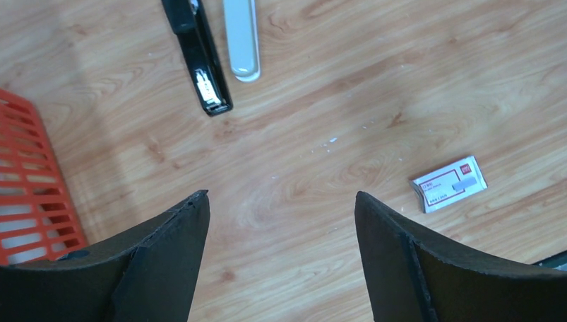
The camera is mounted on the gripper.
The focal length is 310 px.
distance camera to the spot at <277, 56> - 35.7 cm
dist the spot at <354, 250> to the spot at <277, 56> - 24.0 cm
the spot at <42, 302> camera distance - 4.9 cm
the spot at <433, 151> depth estimate - 34.1 cm
the spot at <551, 180> depth from viewpoint - 33.1 cm
